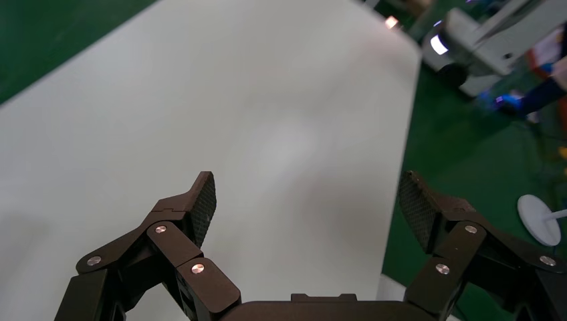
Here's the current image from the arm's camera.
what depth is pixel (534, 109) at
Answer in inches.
approximately 80.0 in
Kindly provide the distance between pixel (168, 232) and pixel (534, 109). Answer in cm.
approximately 267.5 cm
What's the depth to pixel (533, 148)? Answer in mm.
approximately 2199 mm
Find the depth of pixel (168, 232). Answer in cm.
approximately 10.4 cm
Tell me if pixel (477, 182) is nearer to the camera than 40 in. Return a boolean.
false
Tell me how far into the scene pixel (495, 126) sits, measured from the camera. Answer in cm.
approximately 205.3 cm
